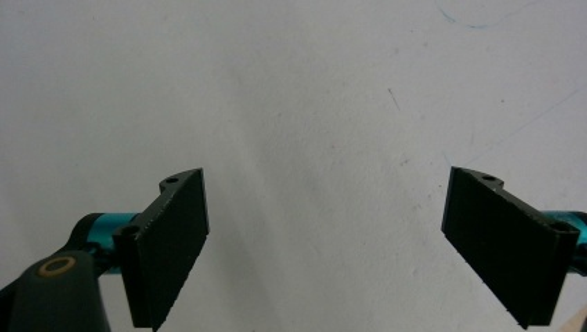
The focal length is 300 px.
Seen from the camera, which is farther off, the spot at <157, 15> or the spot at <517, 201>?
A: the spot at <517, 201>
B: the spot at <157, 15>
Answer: B
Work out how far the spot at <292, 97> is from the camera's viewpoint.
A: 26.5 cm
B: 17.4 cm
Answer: B
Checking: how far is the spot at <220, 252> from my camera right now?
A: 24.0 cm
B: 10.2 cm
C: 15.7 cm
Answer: C
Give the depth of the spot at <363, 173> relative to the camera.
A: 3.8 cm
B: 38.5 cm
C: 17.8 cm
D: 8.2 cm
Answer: C
